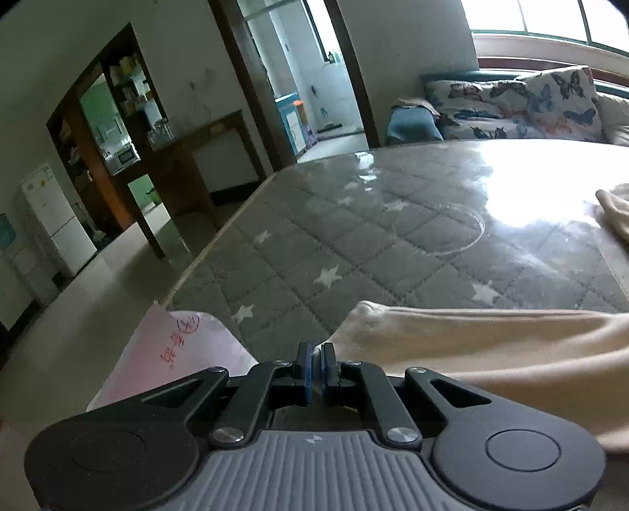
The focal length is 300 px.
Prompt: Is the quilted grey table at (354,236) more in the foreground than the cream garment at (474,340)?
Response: No

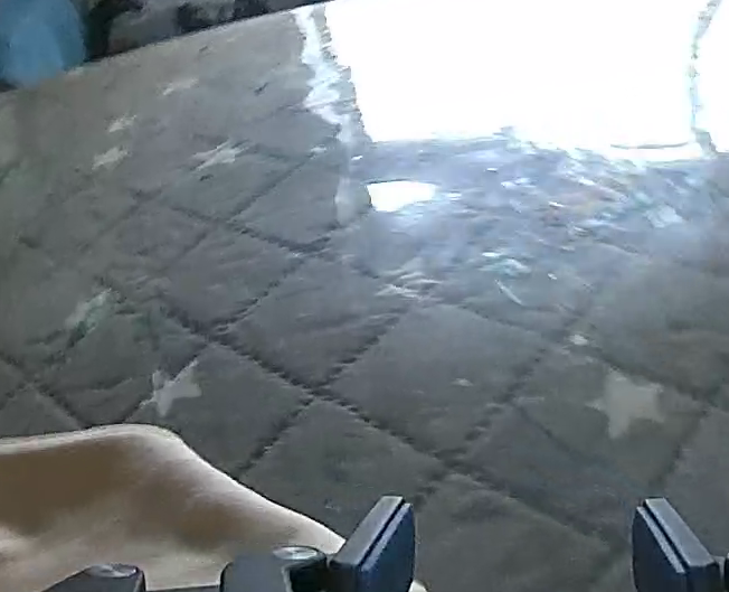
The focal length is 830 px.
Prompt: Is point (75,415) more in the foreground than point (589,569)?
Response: No

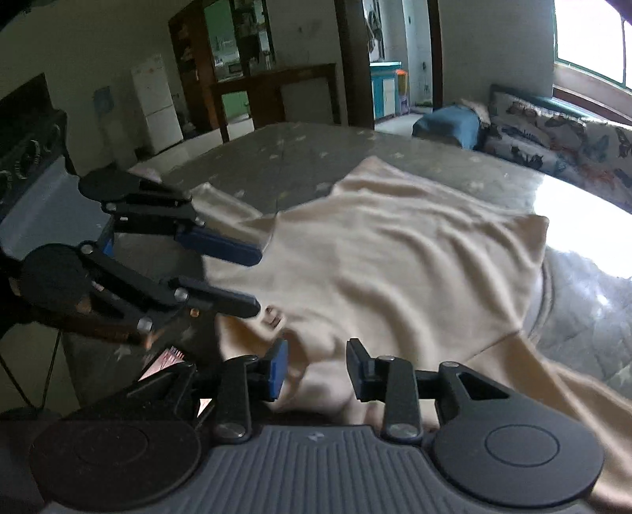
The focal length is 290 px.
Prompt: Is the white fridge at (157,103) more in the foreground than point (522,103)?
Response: No

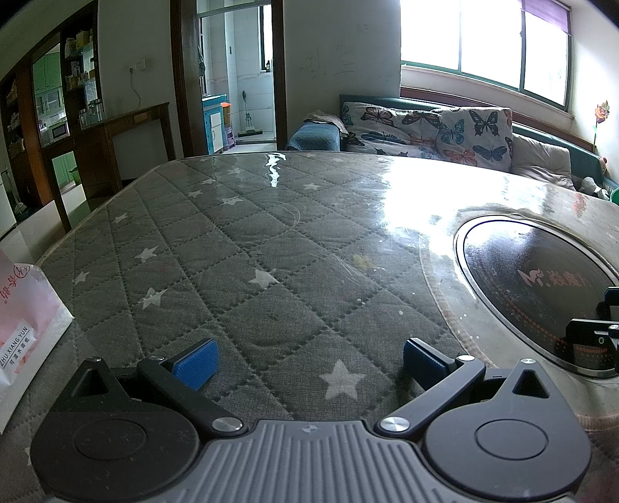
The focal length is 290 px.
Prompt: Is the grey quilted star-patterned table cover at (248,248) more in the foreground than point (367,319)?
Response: No

